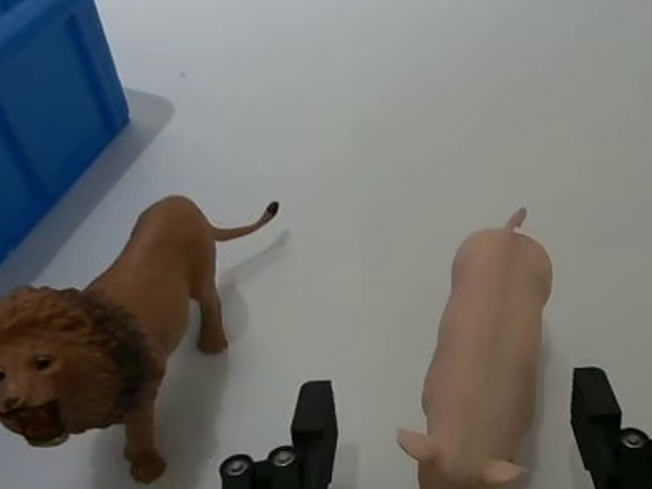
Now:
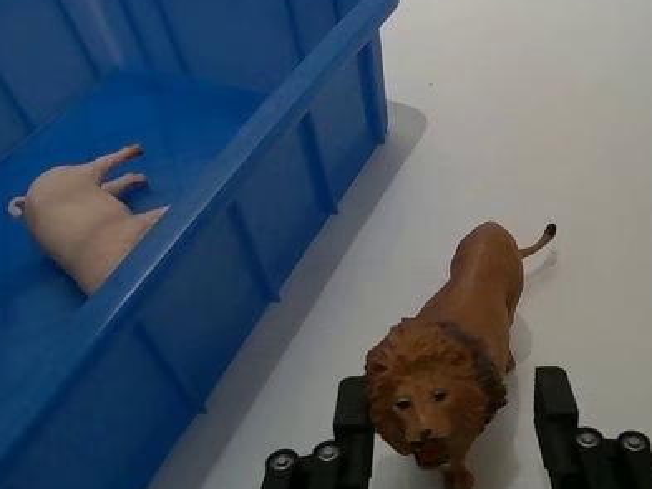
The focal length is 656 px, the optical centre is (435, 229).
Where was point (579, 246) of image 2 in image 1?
[318, 230]
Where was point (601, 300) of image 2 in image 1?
[328, 275]
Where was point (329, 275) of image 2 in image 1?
[40, 268]
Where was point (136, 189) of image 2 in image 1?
out of view
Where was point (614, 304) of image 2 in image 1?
[341, 278]
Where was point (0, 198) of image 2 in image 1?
out of view
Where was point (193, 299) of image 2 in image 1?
out of view
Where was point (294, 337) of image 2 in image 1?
out of view
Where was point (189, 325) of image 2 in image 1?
out of view
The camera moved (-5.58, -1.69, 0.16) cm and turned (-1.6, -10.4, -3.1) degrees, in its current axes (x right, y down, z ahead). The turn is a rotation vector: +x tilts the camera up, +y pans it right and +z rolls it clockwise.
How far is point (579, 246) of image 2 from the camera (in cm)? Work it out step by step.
Match in image 1: (318, 230)
Lens distortion: small
Corrected for the turn = (318, 230) rotated by (1.6, 10.4, 3.1) degrees = (439, 209)
Parallax in x = 439 - 579 = -140 px
Pixels from centre = 439 - 435 = 4 px
Depth = (focal length * move right - pixels from centre * move ahead) / parallax = (656 * (-5.58) - 4 * 0.16) / (-140) = (-3660.48 - 0.64) / (-140) = -3661.12 / (-140) = 26.2 cm
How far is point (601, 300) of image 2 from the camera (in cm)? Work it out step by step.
Match in image 1: (328, 275)
Lens distortion: small
Corrected for the turn = (328, 275) rotated by (1.6, 10.4, 3.1) degrees = (446, 254)
Parallax in x = 446 - 601 = -155 px
Pixels from centre = 446 - 435 = 11 px
Depth = (focal length * move right - pixels from centre * move ahead) / parallax = (656 * (-5.58) - 11 * 0.16) / (-155) = (-3660.48 - 1.76) / (-155) = -3662.24 / (-155) = 23.6 cm
